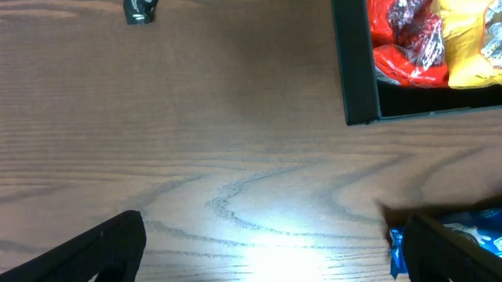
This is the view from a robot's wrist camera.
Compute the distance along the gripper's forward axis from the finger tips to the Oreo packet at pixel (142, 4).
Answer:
around 237 mm
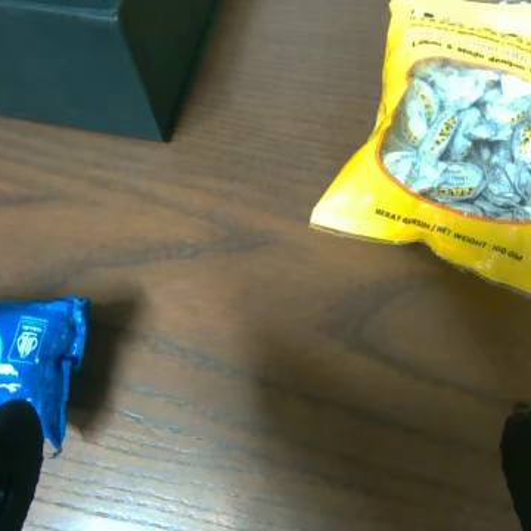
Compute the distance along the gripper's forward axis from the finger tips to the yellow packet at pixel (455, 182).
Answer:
around 125 mm
